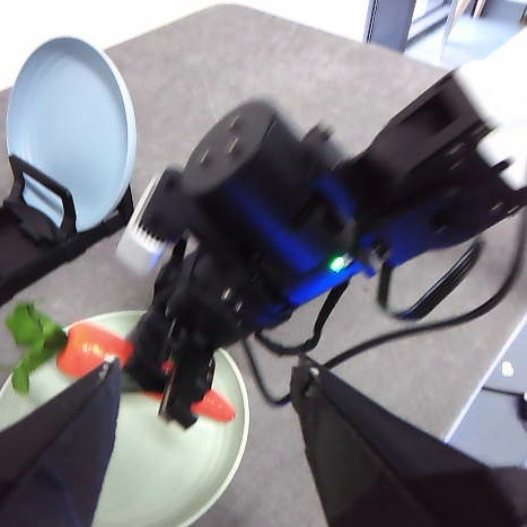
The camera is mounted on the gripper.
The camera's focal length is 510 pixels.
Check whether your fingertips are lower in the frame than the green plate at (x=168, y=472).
nope
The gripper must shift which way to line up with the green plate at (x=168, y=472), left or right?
left
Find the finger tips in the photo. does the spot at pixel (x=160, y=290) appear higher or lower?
higher
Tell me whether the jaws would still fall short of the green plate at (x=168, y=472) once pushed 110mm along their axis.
yep
